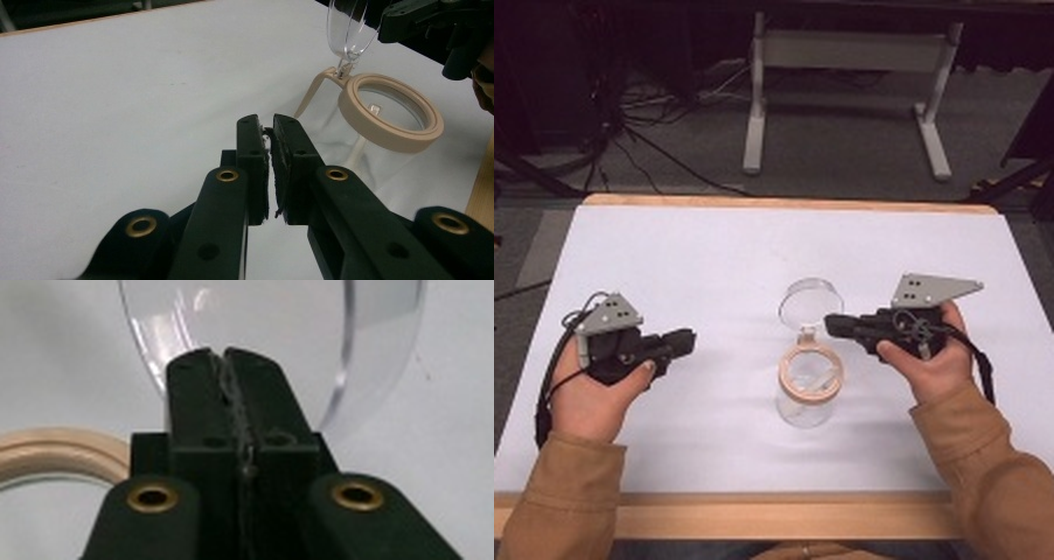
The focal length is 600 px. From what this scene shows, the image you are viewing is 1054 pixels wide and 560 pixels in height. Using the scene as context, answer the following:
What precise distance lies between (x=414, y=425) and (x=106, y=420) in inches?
5.50

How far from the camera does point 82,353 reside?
315mm

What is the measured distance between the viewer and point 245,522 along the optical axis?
7.9cm

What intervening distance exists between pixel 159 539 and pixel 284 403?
32mm

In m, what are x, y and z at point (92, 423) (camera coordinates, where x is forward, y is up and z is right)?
(0.282, -0.001, -0.074)

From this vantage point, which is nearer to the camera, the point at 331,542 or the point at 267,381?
the point at 331,542

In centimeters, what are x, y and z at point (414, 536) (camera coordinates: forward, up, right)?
(6.6, -1.2, 1.7)

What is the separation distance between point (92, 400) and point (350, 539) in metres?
0.243

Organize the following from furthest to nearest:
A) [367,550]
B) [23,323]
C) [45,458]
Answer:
[23,323]
[45,458]
[367,550]

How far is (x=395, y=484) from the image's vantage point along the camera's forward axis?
0.257 meters

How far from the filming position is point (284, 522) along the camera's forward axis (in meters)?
0.078

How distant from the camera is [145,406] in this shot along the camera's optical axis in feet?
0.946

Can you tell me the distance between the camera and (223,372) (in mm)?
100

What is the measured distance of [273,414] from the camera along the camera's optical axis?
3.35 inches

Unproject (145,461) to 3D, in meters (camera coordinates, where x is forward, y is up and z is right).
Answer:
(0.087, -0.006, -0.015)

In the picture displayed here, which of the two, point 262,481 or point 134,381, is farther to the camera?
point 134,381

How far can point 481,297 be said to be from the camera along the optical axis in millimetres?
344

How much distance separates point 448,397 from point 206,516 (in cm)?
23.3

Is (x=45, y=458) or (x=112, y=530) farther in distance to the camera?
(x=45, y=458)

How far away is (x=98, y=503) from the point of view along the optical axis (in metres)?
0.250

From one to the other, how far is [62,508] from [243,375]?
0.177 metres

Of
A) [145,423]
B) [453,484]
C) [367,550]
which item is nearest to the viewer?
[367,550]
